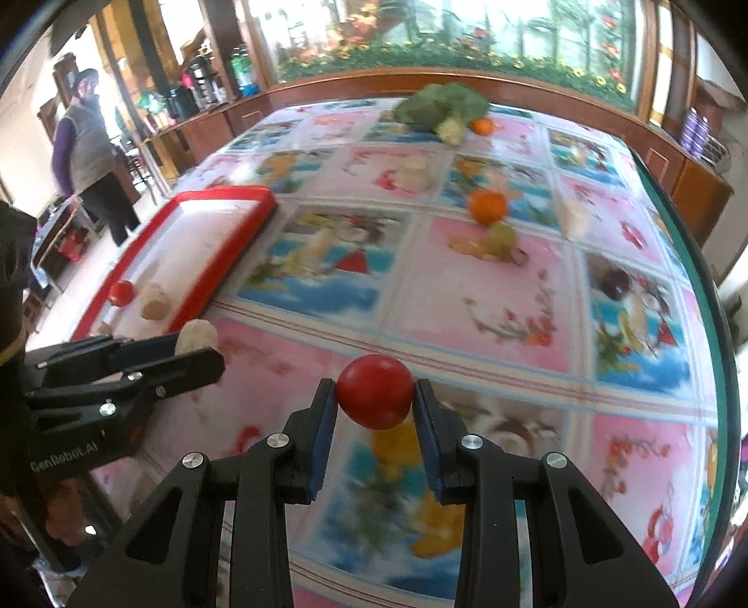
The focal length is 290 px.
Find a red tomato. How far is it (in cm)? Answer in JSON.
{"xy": [375, 391], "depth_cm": 10.6}
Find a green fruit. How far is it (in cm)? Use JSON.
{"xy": [501, 234], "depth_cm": 20.0}
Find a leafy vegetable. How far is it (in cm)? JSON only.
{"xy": [440, 110], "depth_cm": 30.5}
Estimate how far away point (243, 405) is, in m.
0.17
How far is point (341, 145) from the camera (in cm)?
37.0
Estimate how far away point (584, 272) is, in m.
0.19
